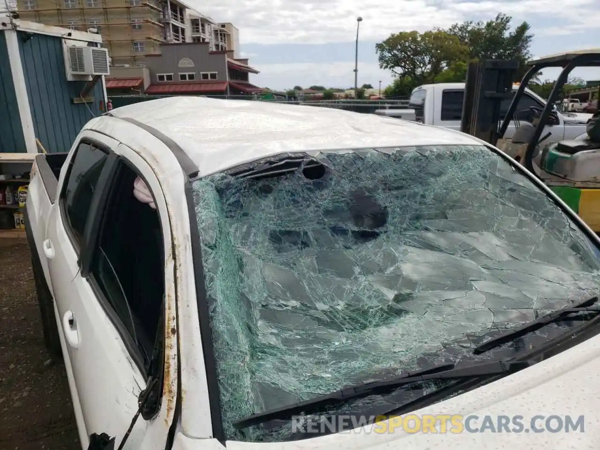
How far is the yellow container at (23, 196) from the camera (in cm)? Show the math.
Endpoints: (22, 185), (21, 208)
Real size ≈ 28.0 cm
Size in pixels = √((22 − 21)² + (208 − 185)²) = 23 px
Focal length ≈ 460 px
Depth = focal length × real size ÷ size in pixels = 460 × 28.0 ÷ 23 = 560.0 cm
